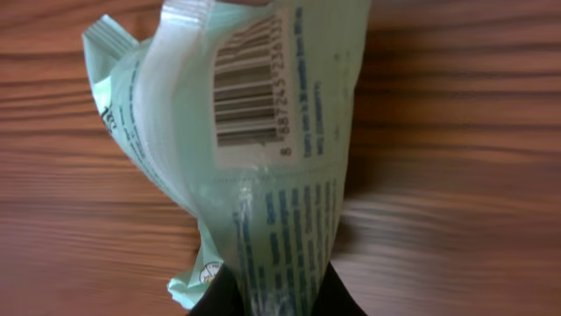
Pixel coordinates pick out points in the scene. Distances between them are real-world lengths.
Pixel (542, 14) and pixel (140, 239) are 6.6 in apart.
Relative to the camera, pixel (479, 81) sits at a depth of 3.3 in.
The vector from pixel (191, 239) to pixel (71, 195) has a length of 2.4 in.
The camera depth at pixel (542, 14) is 2.9 in.
